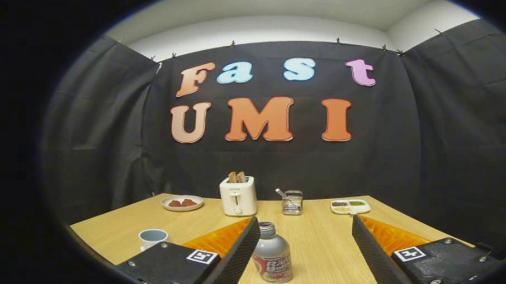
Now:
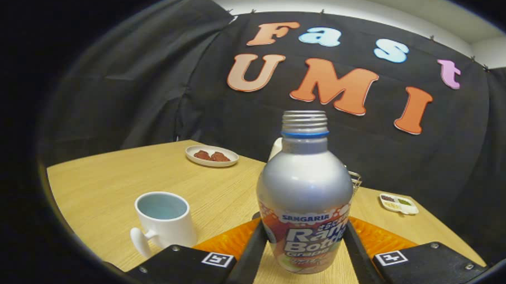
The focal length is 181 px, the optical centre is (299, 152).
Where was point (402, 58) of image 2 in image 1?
[311, 74]
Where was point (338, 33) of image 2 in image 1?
[249, 65]
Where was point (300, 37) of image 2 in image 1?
[218, 79]
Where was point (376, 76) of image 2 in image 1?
[291, 100]
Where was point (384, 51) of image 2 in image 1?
[293, 72]
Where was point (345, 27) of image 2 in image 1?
[254, 56]
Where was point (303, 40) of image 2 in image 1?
[221, 81]
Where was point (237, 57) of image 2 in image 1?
[173, 111]
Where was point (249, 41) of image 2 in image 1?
[177, 91]
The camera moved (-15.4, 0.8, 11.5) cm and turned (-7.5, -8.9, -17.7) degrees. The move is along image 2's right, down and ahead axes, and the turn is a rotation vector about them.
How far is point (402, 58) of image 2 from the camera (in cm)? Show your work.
In image 1: (311, 74)
Lens distortion: too large to triangulate
Estimated depth ≈ 71.2 cm
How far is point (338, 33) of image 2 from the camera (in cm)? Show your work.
In image 1: (249, 65)
Lens distortion: too large to triangulate
Estimated depth ≈ 76.5 cm
